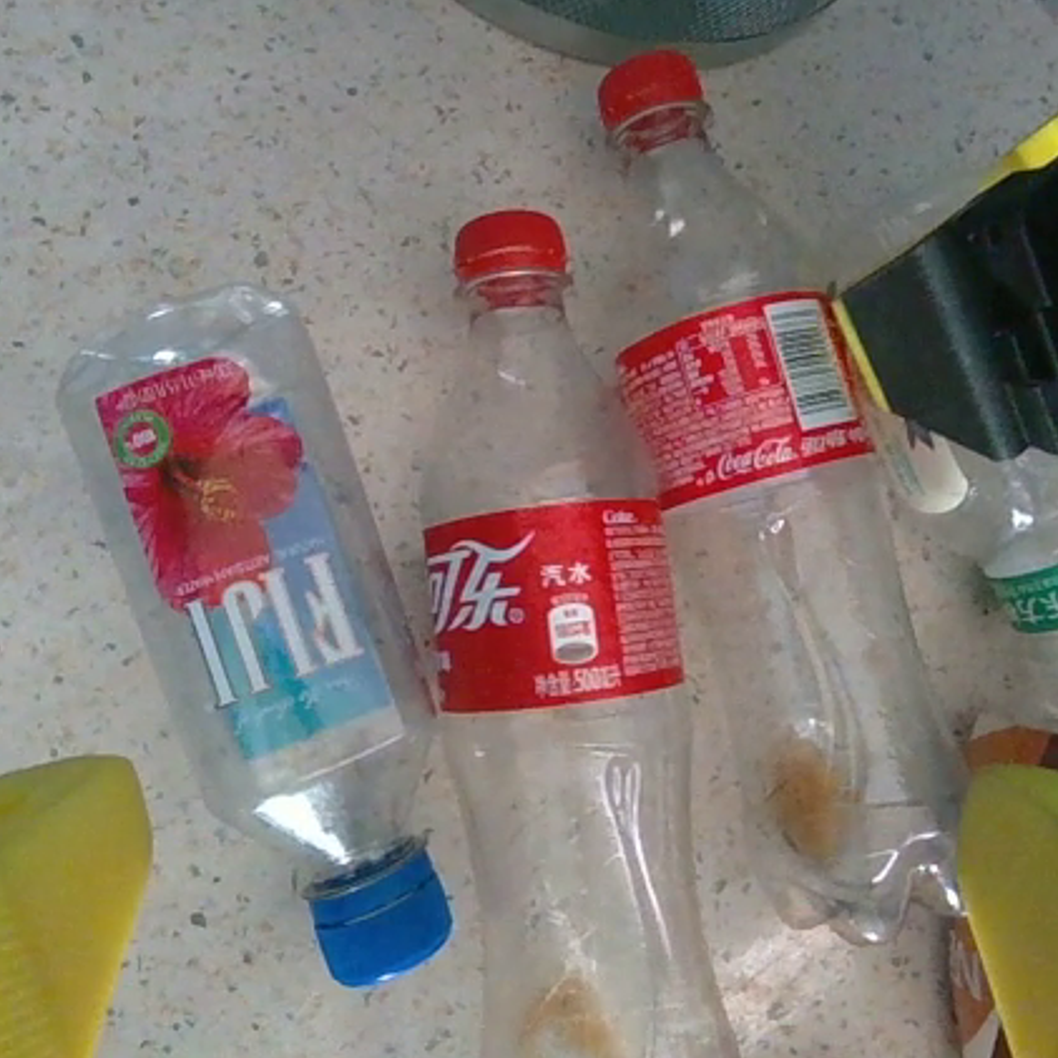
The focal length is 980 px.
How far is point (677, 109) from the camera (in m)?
0.281
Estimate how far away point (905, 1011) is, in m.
0.284
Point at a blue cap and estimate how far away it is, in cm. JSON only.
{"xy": [383, 921], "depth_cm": 21.8}
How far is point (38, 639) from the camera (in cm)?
25.0
